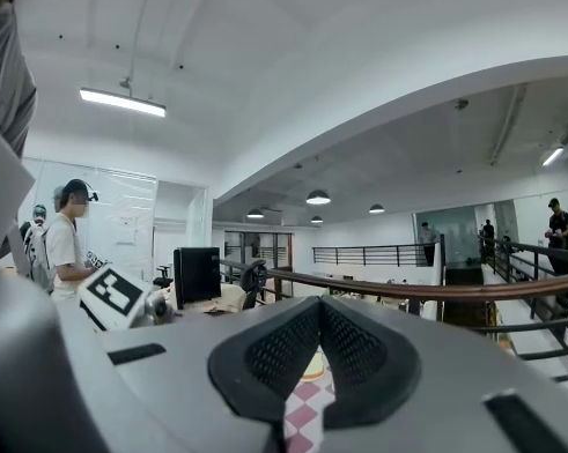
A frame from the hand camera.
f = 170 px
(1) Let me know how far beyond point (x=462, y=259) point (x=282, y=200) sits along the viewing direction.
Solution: 319 centimeters
